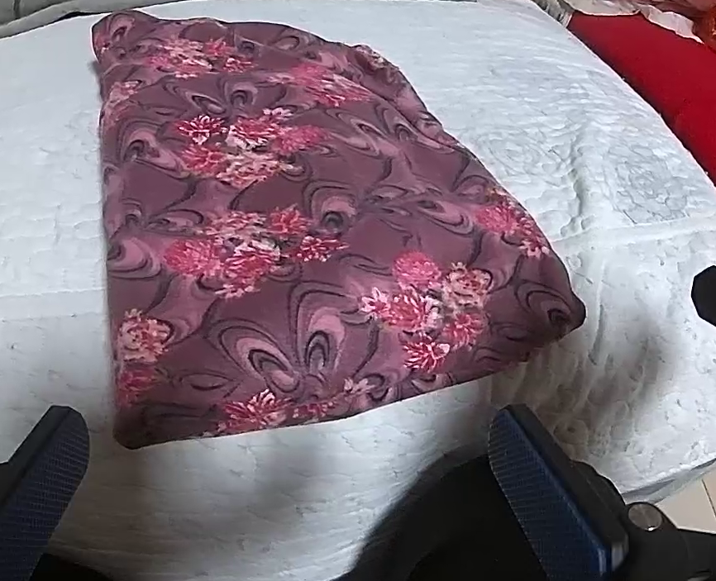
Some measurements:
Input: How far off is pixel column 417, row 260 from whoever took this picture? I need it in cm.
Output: About 23.0 cm.
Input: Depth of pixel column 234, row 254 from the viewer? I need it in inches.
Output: About 8.5 in.
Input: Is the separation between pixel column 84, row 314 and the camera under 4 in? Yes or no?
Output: No.
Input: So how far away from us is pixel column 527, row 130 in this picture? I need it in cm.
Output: About 37.1 cm.
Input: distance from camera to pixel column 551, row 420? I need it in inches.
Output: About 11.0 in.
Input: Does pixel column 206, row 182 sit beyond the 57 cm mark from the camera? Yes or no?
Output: No.
